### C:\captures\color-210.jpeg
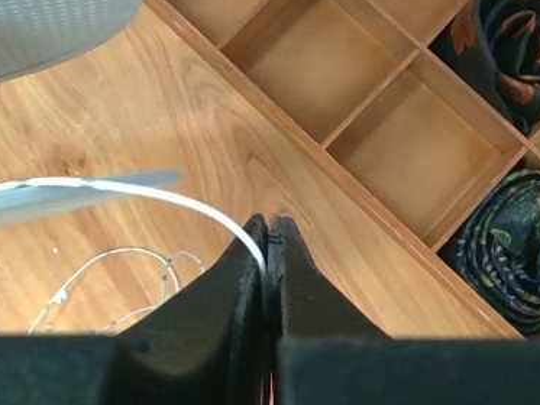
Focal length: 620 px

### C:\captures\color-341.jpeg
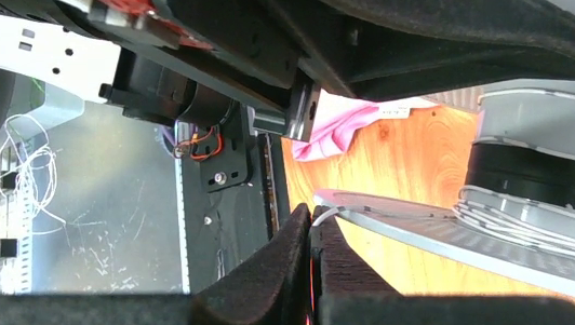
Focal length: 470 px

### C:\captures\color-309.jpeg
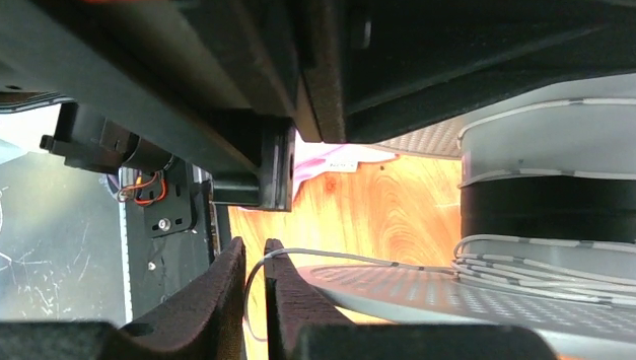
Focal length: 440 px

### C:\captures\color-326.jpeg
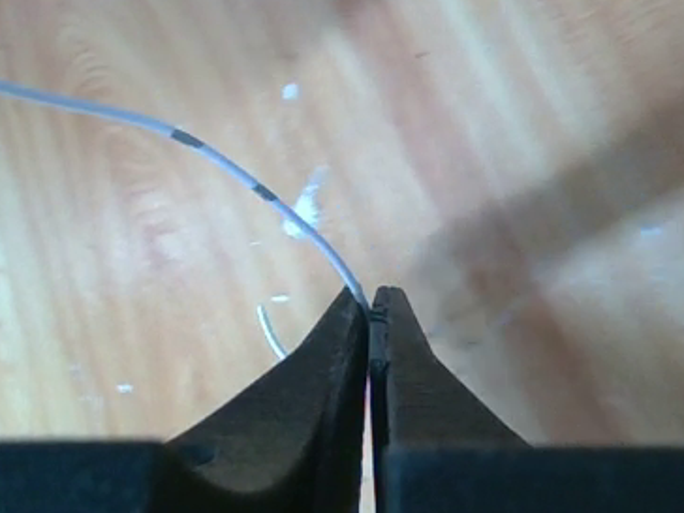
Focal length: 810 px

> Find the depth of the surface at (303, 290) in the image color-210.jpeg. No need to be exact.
10 cm
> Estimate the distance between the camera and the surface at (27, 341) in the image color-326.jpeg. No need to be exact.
27 cm
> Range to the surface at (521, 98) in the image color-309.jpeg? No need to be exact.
13 cm
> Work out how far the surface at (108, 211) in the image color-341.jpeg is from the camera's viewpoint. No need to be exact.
66 cm
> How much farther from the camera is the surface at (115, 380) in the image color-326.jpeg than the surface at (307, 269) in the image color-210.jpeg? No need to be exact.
13 cm
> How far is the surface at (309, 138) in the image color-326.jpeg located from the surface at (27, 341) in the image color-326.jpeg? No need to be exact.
14 cm
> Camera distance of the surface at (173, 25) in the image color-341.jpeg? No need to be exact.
7 cm
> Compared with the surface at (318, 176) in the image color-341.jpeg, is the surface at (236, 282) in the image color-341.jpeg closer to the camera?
Yes
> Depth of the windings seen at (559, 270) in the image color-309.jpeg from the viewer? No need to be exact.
12 cm
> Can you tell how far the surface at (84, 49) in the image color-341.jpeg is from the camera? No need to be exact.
40 cm
